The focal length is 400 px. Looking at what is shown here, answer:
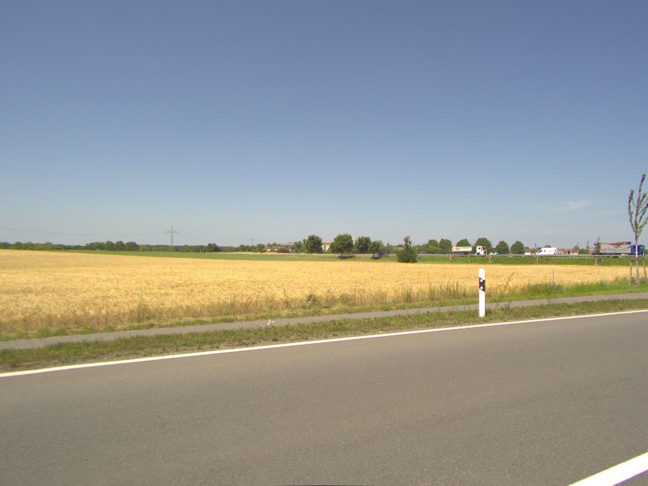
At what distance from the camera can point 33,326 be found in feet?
35.7

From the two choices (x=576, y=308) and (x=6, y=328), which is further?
(x=6, y=328)

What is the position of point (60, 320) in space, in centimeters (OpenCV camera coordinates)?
(-768, 216, 1167)

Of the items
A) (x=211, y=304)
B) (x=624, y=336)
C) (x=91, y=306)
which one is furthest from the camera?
(x=211, y=304)

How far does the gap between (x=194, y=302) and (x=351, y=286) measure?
6189mm

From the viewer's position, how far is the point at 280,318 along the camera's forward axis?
39.9ft

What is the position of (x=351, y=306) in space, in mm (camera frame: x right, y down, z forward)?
(956, 2145, 13891)

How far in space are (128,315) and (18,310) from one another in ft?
9.06

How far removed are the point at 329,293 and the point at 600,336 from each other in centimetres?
994

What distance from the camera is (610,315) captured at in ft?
28.6

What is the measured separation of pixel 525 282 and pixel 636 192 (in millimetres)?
11290

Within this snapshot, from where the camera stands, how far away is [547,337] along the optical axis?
21.3 feet

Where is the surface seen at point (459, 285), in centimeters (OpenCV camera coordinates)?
(611, 183, 1795)

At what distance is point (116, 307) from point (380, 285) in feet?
32.6

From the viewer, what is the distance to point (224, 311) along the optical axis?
1356 centimetres

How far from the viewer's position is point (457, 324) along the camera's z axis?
7415 millimetres

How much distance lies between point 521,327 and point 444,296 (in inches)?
383

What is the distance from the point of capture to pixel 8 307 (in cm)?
1148

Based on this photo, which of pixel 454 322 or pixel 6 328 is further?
pixel 6 328

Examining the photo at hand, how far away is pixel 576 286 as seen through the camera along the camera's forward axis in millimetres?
20321

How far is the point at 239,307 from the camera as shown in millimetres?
13757

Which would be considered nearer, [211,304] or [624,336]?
[624,336]

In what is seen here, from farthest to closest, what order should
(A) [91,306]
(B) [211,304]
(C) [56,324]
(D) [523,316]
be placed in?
(B) [211,304] > (A) [91,306] > (C) [56,324] > (D) [523,316]
